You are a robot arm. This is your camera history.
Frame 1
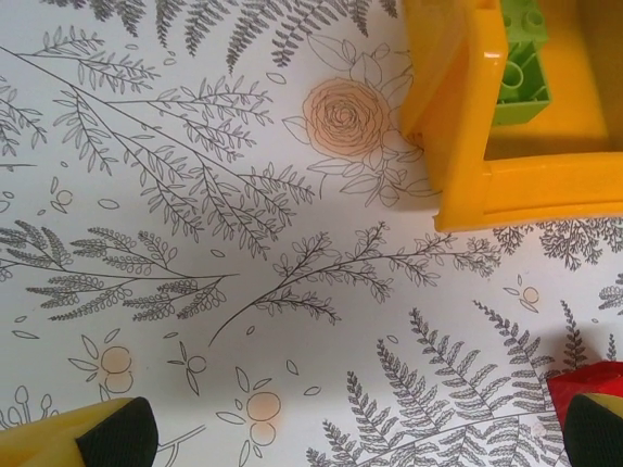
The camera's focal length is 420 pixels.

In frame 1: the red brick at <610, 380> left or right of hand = Right.
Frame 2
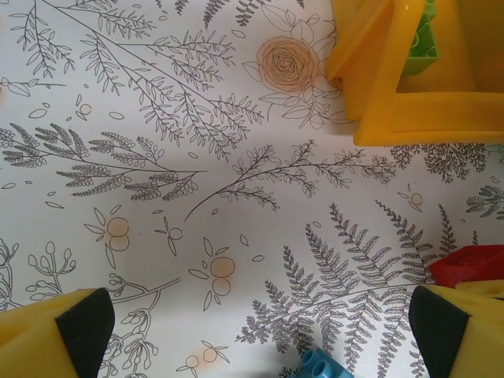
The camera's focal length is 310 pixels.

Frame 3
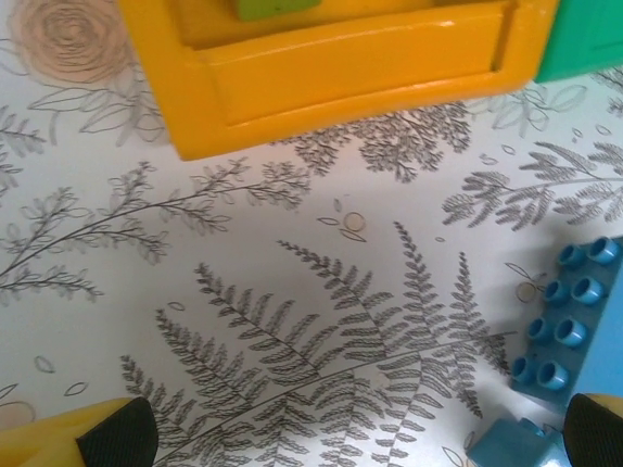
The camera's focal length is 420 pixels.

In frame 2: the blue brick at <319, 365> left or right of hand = Right.
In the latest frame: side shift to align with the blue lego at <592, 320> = Right: 7.8 centimetres.
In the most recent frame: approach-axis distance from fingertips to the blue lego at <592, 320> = 4.7 centimetres.
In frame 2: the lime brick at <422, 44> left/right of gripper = Right.
